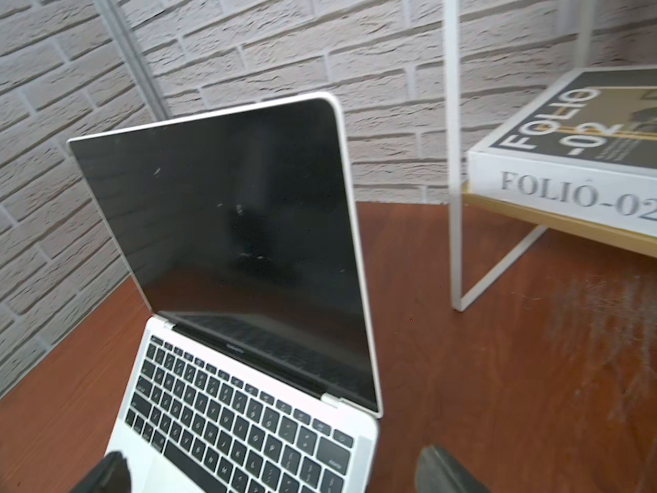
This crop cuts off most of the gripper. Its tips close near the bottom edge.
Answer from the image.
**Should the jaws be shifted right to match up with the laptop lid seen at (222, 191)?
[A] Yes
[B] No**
[B] No

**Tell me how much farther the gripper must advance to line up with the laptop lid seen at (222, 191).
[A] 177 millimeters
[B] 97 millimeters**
[A] 177 millimeters

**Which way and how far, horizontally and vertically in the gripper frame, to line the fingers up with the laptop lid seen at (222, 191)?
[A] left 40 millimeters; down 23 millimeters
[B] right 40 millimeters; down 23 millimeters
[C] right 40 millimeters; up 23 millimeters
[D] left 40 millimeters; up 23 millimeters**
[D] left 40 millimeters; up 23 millimeters

